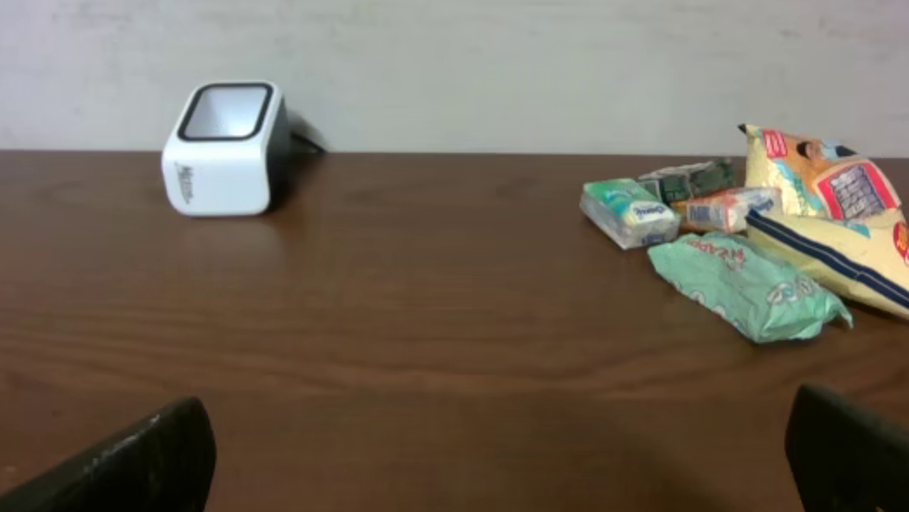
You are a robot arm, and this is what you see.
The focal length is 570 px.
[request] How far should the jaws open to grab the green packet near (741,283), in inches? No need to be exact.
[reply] 2 in
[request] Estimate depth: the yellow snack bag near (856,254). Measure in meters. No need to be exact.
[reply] 0.35 m
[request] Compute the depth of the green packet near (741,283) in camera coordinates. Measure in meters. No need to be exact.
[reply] 0.36 m
